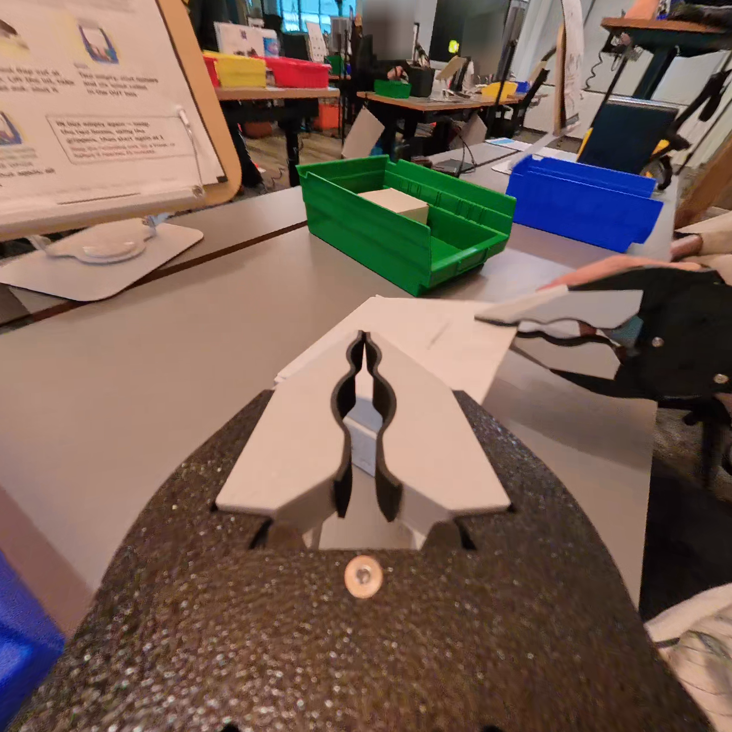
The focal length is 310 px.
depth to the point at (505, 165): 108.5 centimeters
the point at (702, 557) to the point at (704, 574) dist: 1.6 centimeters
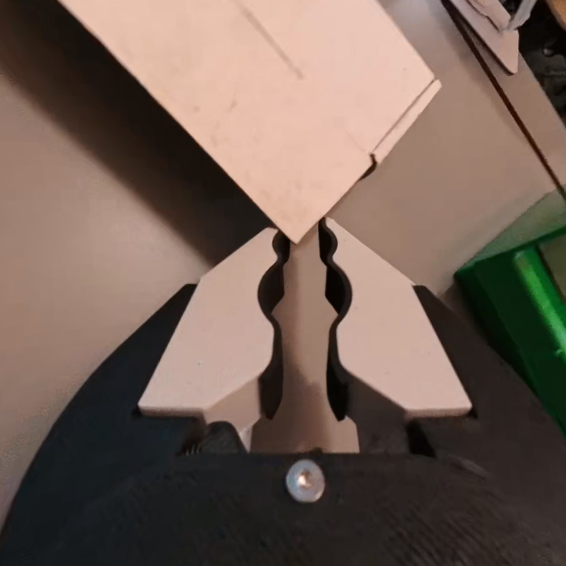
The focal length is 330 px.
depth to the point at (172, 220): 14.3 centimeters
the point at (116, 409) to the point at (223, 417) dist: 2.0 centimeters
